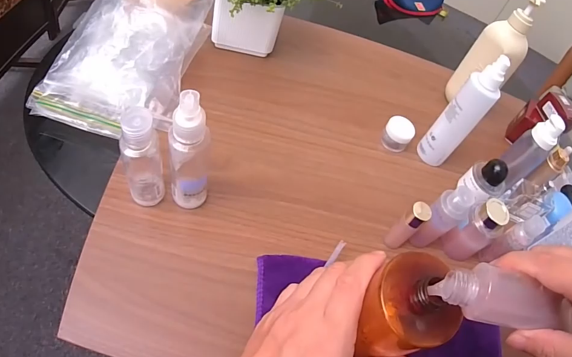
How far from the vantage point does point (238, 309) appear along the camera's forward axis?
0.329m

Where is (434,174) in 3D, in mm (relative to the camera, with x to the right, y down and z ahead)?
(204, -5, 483)

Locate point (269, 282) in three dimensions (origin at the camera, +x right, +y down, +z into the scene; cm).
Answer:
(-1.7, 9.9, 34.5)

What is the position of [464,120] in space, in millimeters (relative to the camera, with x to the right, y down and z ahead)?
(218, -72, 415)

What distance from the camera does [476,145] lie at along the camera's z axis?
53.5 centimetres

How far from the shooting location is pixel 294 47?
0.560 m

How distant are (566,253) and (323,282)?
0.568ft

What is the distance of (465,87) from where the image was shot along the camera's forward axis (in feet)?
1.296

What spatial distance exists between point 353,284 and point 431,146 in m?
0.297

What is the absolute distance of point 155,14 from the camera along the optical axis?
1.366ft

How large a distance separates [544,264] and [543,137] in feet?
0.923

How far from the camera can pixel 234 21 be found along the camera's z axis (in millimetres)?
476

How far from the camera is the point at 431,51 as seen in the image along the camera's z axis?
2.366 feet

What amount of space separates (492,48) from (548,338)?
0.439 m

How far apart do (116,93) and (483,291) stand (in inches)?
16.75

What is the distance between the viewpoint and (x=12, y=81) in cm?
111.7

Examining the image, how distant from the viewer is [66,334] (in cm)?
27.8
